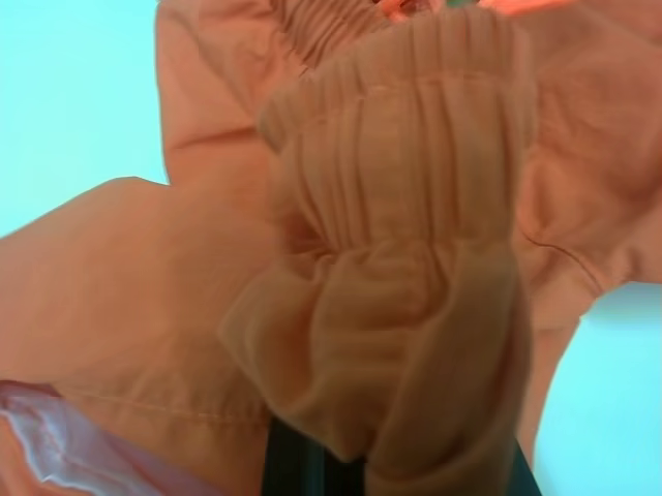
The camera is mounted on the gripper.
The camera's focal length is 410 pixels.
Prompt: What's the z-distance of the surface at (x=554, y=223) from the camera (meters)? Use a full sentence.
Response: The estimated depth of the surface at (x=554, y=223) from the camera is 0.113 m.

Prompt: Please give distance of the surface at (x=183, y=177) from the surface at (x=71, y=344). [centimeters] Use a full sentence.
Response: A straight line from the surface at (x=183, y=177) to the surface at (x=71, y=344) would be 5.6 cm long.

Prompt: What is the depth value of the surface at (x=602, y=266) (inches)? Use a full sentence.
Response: The camera is separated from the surface at (x=602, y=266) by 4.3 in.

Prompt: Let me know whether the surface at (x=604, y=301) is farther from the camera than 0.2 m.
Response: No.

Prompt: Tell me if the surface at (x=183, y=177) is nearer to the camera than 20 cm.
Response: Yes.

